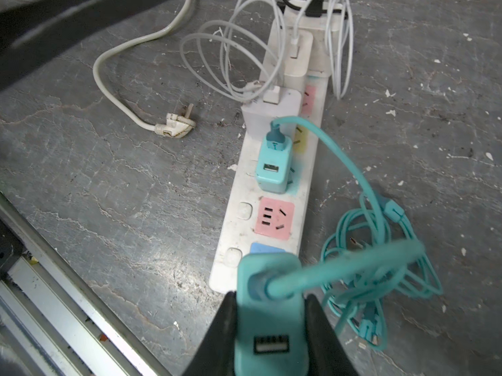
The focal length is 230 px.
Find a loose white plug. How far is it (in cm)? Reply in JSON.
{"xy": [174, 127], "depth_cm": 26.3}
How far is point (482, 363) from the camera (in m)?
0.205
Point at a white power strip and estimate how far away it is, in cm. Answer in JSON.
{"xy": [234, 231], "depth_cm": 21.9}
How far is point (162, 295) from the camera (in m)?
0.239
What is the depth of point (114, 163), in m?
0.280
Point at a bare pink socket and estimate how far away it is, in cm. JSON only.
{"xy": [275, 219], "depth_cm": 21.9}
